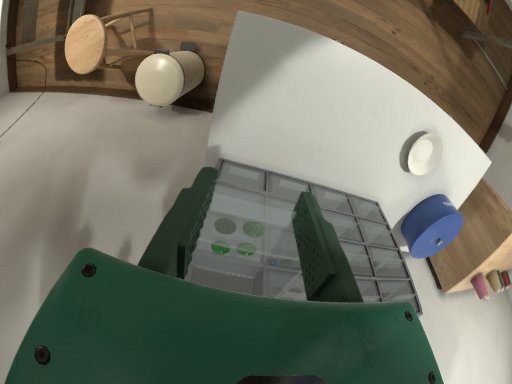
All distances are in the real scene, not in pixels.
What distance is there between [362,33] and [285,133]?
1.043m

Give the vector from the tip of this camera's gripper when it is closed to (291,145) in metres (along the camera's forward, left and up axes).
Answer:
(0.241, -0.068, 0.087)

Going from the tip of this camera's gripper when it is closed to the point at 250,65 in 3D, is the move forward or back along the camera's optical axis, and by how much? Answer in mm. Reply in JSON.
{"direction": "forward", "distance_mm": 150}

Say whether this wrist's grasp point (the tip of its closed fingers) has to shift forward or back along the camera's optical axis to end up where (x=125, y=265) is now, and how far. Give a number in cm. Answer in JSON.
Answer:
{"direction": "back", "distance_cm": 10.5}

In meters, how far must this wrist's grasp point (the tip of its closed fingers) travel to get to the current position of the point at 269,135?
0.254

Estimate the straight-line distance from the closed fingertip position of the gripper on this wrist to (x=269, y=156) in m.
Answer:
0.270

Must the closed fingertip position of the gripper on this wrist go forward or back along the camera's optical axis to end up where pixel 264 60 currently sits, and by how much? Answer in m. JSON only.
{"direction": "forward", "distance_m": 0.144}

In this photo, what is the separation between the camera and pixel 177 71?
715mm

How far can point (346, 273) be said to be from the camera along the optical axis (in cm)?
7.7

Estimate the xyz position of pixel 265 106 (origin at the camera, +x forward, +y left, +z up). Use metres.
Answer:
(0.342, -0.017, 0.150)

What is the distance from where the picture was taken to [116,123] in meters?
0.766

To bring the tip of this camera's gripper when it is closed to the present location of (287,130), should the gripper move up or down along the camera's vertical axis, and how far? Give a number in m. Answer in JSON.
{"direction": "up", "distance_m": 0.111}

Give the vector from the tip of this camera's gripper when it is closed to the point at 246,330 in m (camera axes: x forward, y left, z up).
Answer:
(-0.109, 0.003, -0.032)

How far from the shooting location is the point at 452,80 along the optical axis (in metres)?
0.833

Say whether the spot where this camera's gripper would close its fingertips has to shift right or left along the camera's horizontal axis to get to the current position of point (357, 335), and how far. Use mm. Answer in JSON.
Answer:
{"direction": "right", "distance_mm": 26}

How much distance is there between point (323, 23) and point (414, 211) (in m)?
1.025

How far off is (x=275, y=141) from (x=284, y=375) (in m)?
0.380

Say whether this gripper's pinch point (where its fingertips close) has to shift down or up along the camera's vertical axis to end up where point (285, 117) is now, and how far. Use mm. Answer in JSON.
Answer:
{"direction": "up", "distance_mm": 131}

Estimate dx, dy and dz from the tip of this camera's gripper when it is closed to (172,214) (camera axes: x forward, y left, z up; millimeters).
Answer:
(-66, 35, -12)

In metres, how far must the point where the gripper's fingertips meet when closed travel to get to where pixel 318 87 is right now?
0.264
